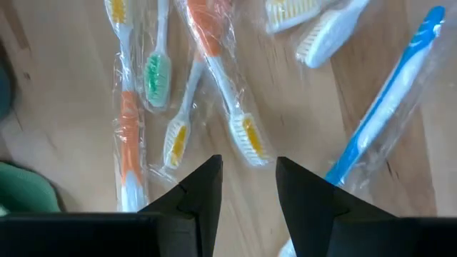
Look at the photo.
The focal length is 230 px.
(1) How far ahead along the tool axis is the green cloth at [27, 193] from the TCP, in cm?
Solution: 3.7
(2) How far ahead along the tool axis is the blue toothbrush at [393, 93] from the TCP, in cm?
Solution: 2.8
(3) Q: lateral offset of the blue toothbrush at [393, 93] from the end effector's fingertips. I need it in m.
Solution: 0.079 to the right
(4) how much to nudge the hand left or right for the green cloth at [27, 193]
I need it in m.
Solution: 0.151 to the left
